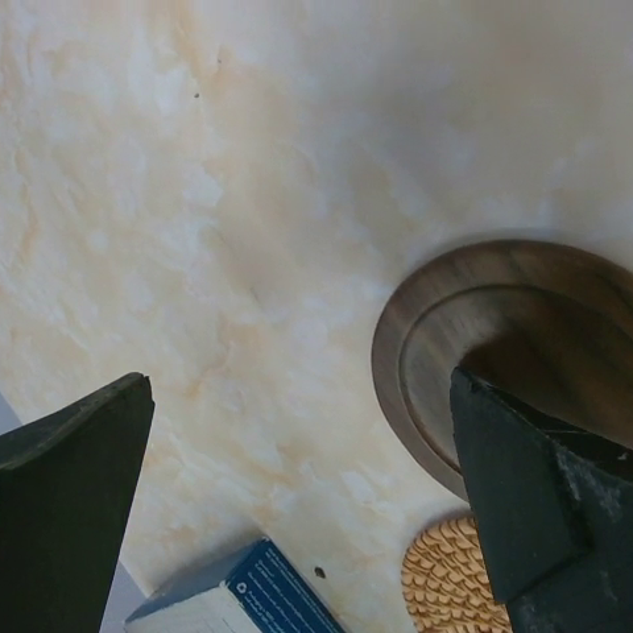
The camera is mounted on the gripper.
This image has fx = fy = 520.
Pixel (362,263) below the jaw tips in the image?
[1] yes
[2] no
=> 2
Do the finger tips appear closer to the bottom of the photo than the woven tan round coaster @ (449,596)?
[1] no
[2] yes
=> 1
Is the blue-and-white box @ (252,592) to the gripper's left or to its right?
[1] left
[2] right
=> 1
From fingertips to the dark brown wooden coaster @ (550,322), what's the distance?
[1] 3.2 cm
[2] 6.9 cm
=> 2
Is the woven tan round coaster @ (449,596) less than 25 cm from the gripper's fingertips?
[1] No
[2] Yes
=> 2
